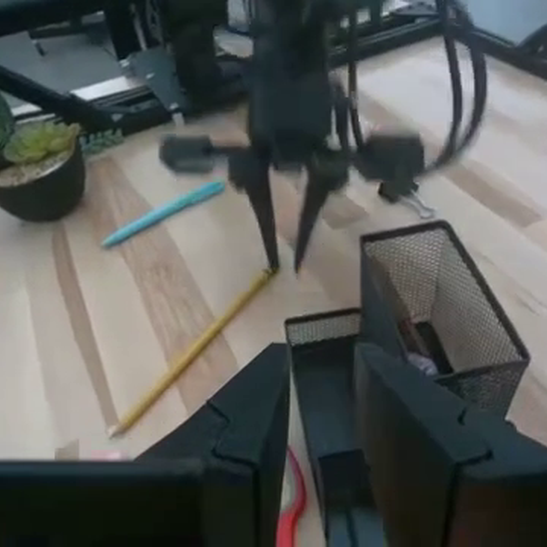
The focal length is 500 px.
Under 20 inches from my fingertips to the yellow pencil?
Yes
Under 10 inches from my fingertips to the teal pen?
No
